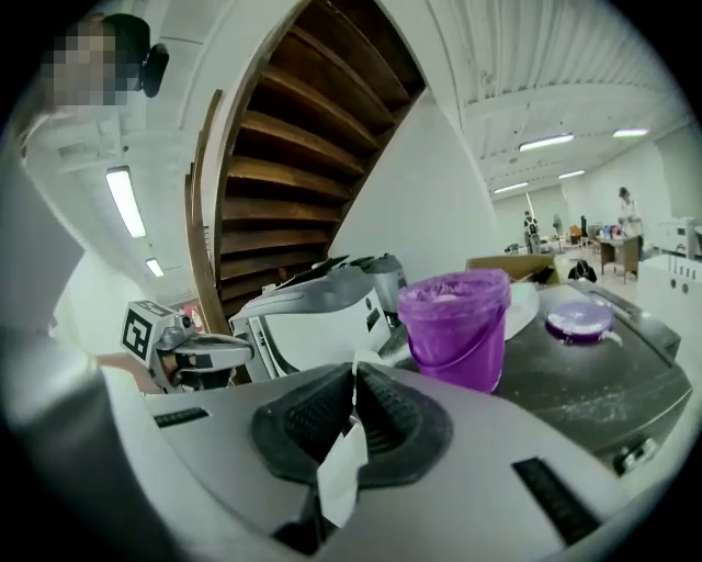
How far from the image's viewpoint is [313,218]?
144.7 cm

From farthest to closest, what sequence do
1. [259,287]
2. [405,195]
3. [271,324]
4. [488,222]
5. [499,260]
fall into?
1. [259,287]
2. [405,195]
3. [488,222]
4. [499,260]
5. [271,324]

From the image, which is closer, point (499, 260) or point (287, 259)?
point (499, 260)

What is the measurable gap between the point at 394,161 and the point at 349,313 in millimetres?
1469

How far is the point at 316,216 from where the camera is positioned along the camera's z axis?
1.481 metres

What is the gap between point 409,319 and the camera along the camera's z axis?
8.37 inches

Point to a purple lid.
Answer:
(579, 318)

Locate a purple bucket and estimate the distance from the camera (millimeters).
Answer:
[455,323], 166 millimeters

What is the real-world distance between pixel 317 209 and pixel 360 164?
1.961 feet

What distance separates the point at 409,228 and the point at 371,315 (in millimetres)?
1057

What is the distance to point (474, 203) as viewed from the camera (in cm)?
110.1

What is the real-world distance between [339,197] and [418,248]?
0.881m

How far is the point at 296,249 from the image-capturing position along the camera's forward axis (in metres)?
1.767

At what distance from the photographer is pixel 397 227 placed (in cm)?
146.1

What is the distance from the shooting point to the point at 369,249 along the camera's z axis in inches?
65.84

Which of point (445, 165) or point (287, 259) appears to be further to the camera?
point (287, 259)

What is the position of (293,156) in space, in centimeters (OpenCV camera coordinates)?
(-42.1, -85.3, 93.3)

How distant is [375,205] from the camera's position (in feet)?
4.962

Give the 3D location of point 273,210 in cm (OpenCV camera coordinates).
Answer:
(-62.2, -54.3, 113.3)
